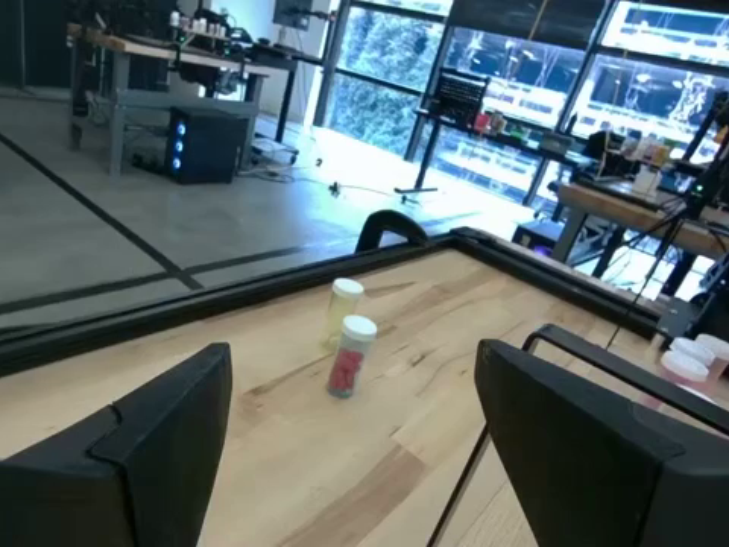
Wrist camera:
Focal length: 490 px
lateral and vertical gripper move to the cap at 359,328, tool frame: right: 1.1in / down: 4.2in
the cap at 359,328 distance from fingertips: 10.2in
